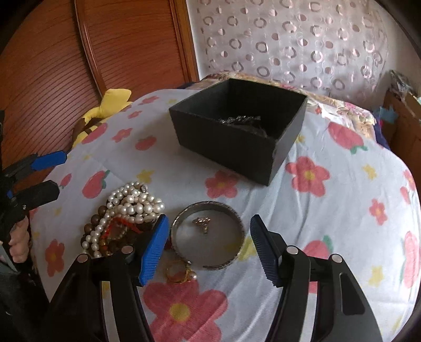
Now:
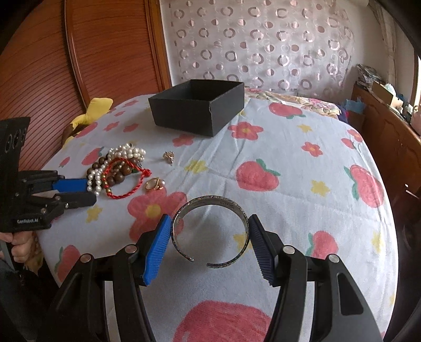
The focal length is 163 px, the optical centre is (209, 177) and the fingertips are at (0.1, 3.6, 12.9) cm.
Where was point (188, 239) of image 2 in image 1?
out of view
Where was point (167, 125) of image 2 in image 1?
[197, 150]
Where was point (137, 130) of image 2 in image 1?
[153, 150]
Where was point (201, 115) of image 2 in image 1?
[257, 155]
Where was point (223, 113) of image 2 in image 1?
[284, 150]
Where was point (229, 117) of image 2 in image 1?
[287, 149]
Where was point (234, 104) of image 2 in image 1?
[295, 130]
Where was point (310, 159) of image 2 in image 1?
[376, 231]
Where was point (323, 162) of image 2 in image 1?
[386, 234]
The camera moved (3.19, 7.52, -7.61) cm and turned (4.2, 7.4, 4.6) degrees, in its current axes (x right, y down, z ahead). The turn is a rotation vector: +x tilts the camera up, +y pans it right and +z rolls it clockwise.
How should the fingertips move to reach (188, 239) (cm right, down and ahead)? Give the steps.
Match in image 1: out of view, so can't triangulate
Depth ≈ 13.1 cm
Right of the camera ≈ -1.8 cm
Down from the camera ≈ 5.3 cm
From the fingertips = (right, down, depth) - fingertips = (-1.8, 5.3, 13.1) - (0.1, 3.6, 12.9) = (-1.9, 1.7, 0.2) cm
Is that point where the fingertips would close? maybe
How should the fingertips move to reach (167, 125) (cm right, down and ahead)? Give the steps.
Match in image 1: (197, 150)
Lens distortion: too large to triangulate
Depth ≈ 26.5 cm
Right of the camera ≈ -7.3 cm
Down from the camera ≈ -9.1 cm
From the fingertips = (right, down, depth) - fingertips = (-7.3, -9.1, 26.5) - (0.1, 3.6, 12.9) = (-7.4, -12.7, 13.6) cm
Is that point where the fingertips would close? no
